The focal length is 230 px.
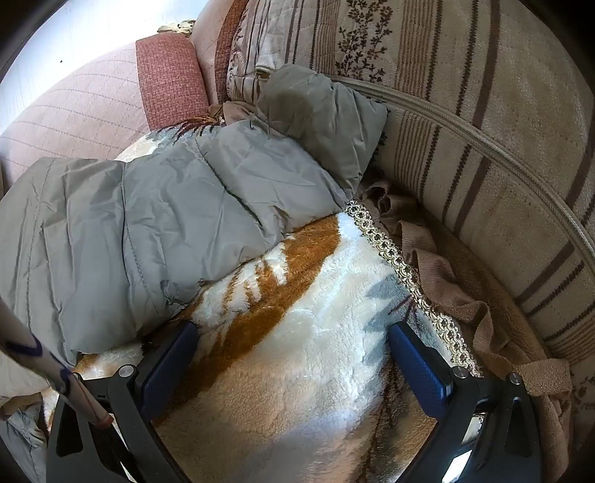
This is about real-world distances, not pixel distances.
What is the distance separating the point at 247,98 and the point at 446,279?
286 mm

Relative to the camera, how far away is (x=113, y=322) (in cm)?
8.0

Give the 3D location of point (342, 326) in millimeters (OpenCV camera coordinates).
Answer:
(23, 34, 106)

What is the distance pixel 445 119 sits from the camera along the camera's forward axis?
0.091 meters

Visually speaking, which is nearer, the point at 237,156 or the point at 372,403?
the point at 372,403

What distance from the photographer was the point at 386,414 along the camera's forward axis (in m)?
0.079

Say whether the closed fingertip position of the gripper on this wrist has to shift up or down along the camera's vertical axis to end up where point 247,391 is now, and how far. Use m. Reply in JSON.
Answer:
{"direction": "down", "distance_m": 0.023}

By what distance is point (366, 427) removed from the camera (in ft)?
0.248

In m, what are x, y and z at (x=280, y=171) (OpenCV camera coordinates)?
(-0.009, -0.057, 0.145)

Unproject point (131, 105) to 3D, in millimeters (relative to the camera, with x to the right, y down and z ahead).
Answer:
(-239, -223, 215)

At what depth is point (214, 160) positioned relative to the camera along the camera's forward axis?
0.154 meters

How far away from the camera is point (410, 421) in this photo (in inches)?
2.92

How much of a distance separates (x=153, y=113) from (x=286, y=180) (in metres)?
0.284

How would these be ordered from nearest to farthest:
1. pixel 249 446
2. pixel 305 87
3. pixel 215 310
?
1. pixel 249 446
2. pixel 215 310
3. pixel 305 87

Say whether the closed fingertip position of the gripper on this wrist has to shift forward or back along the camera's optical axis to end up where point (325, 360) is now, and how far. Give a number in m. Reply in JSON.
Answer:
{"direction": "back", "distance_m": 0.033}

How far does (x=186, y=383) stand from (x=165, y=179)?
0.131 meters

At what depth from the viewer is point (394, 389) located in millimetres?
85

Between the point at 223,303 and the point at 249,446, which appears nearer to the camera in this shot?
the point at 249,446

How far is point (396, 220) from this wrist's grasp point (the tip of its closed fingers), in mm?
93

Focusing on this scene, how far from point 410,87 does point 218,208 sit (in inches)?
5.58

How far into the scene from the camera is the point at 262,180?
13.9 centimetres

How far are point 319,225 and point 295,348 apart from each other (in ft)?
0.252

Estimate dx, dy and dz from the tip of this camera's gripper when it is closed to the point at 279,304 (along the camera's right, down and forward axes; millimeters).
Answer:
(-8, -12, -17)

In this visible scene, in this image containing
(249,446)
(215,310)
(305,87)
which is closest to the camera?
(249,446)

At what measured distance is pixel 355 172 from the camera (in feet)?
0.466

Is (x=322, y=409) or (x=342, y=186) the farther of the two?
(x=342, y=186)

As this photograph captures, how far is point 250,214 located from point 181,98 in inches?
11.75
